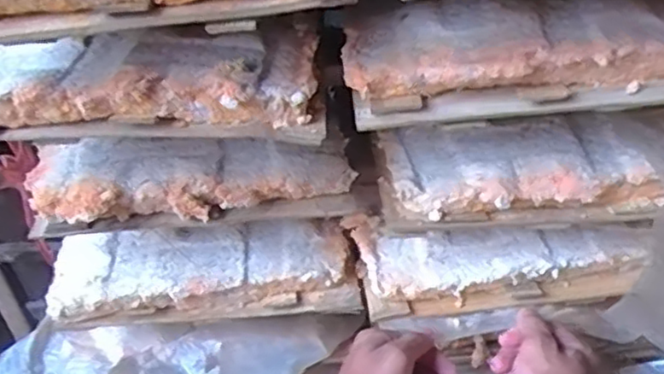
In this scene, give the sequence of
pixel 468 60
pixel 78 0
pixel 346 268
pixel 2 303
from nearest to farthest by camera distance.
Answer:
pixel 78 0, pixel 468 60, pixel 346 268, pixel 2 303

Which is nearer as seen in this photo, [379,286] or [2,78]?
[2,78]

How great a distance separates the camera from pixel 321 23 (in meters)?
0.46

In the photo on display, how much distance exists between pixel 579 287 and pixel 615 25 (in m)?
0.20

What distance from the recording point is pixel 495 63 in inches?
15.92

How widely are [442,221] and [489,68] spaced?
118 millimetres

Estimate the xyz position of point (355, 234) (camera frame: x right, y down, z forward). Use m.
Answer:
(0.019, 0.038, 0.535)

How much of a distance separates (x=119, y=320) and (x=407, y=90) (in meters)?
0.28

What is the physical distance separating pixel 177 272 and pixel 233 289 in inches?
1.77

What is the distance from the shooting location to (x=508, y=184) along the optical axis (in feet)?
1.48

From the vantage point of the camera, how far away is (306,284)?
51.6 cm

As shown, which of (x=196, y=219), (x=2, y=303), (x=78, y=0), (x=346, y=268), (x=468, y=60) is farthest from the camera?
(x=2, y=303)

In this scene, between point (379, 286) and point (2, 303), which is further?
point (2, 303)

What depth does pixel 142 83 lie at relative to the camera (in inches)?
15.71

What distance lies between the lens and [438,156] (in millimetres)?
489

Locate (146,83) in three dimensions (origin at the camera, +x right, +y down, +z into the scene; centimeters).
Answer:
(-11.1, -6.2, 40.0)

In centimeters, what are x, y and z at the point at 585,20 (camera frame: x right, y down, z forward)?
(15.8, -10.3, 41.8)

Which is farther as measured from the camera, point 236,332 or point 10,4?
point 236,332

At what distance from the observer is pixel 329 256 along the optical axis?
0.53 m

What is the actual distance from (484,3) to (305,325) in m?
0.28

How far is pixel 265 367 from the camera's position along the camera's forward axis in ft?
1.80

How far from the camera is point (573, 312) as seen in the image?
1.690 ft

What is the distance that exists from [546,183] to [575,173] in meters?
0.02
